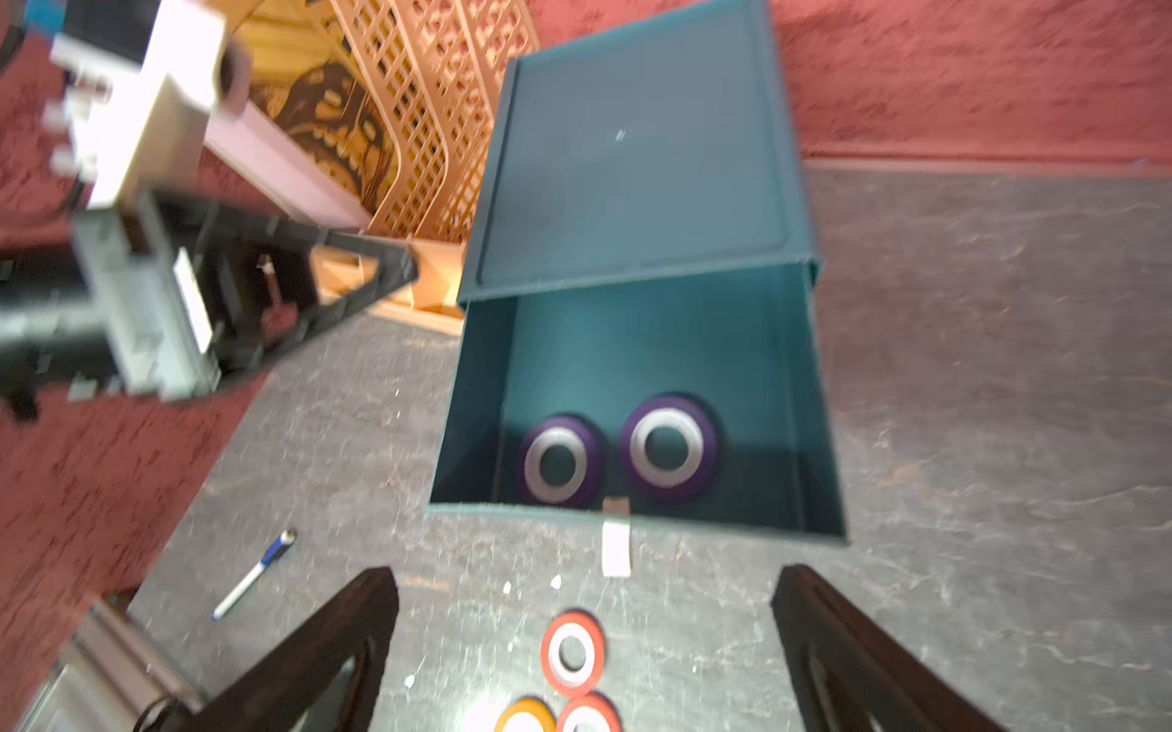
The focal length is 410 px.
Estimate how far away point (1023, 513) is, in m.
0.297
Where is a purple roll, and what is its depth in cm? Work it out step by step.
Location: (669, 410)
Endpoints: (618, 447), (717, 447)
Size in the image = 717 − 618 = 99 px
True size ≈ 5.5 cm
Distance from the camera = focal length × true size / size in the image = 410 × 5.5 / 99 = 22.8 cm
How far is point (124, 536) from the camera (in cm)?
53.4
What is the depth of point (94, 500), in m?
0.502
